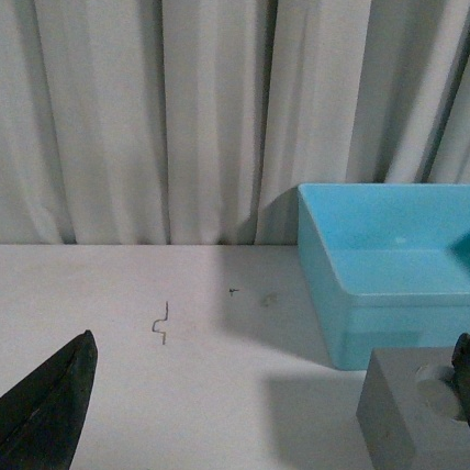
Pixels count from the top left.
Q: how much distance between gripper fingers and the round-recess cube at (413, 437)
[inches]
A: 9 in
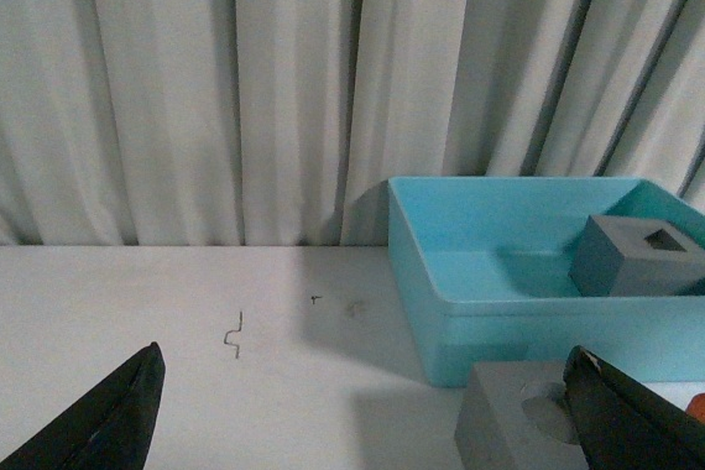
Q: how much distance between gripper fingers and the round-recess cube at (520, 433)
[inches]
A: 10 in
